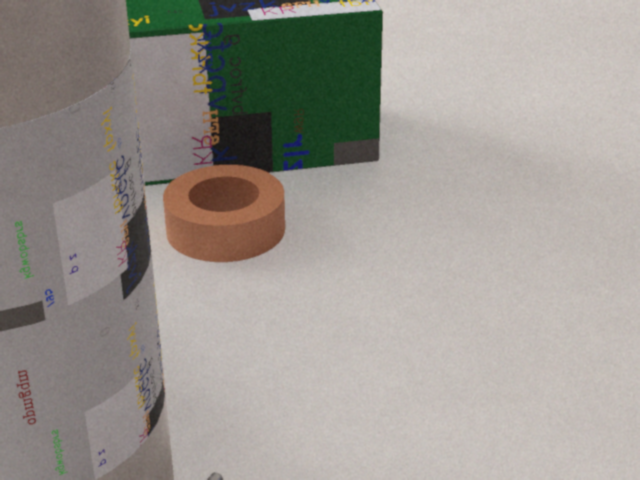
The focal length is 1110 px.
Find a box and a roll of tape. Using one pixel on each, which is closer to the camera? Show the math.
Box: pixel (255, 83), depth ≈ 52.9 cm
Roll of tape: pixel (224, 228), depth ≈ 47.9 cm
Compare the depths: 47.9 < 52.9
Closer to the camera: roll of tape
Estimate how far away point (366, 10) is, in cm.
52.2
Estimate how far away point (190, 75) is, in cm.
52.0
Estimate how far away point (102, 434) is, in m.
0.32
